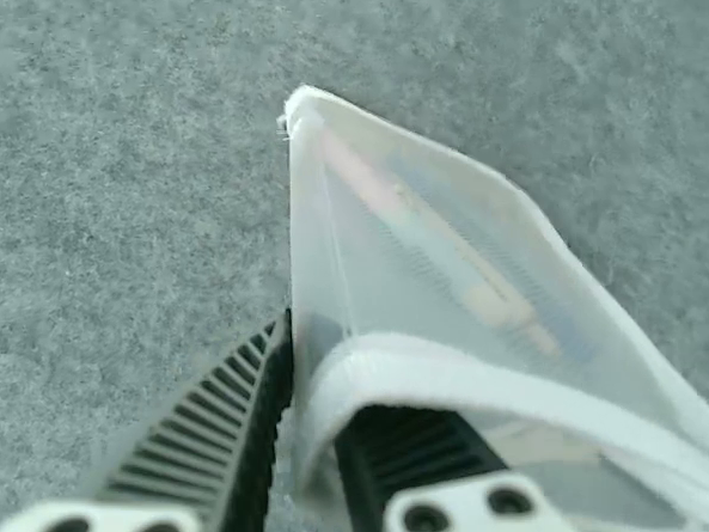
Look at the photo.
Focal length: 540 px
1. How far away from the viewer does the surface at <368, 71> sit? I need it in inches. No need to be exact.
Looks like 11 in.
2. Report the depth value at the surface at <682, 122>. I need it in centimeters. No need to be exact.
It's roughly 30 cm from the lens.
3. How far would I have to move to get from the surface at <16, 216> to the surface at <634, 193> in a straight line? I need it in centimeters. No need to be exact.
About 31 cm.
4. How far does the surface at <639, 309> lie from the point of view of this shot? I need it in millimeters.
The depth is 288 mm.
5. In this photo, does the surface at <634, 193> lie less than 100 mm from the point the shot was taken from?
No.
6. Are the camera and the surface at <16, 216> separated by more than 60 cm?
No.
